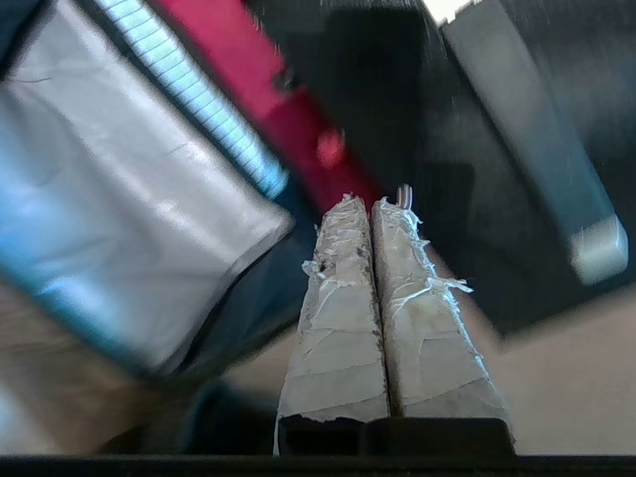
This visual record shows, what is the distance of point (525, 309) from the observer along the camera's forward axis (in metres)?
0.28

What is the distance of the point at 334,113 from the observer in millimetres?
231

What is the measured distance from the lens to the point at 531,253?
0.26 meters

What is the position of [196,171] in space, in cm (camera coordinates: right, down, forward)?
(-12.1, -6.6, 43.0)

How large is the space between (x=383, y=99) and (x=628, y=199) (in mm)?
143

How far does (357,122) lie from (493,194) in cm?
8.7

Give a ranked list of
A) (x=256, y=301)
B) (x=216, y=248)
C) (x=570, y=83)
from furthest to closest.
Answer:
(x=216, y=248)
(x=256, y=301)
(x=570, y=83)

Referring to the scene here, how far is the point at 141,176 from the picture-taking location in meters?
0.44

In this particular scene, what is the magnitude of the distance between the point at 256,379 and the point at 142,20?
0.48m

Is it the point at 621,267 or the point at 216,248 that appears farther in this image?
the point at 216,248

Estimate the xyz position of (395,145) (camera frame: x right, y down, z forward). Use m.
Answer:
(0.042, -0.051, 0.236)

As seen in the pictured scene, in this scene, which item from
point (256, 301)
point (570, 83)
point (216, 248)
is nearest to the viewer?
point (570, 83)

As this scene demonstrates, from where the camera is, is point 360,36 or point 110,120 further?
point 110,120

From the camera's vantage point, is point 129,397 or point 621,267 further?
point 129,397

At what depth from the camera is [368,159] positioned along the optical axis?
24.2cm

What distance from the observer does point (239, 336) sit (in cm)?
31.9

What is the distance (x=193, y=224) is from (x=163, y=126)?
10.6 cm

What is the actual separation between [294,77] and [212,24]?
4.9 centimetres

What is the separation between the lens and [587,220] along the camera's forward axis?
0.747 feet

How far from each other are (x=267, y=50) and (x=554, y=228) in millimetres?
189

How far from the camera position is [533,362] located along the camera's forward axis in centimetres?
48.8

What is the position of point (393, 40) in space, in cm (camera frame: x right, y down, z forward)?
(3.6, -9.6, 20.8)

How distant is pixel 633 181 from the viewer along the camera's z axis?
22.1cm
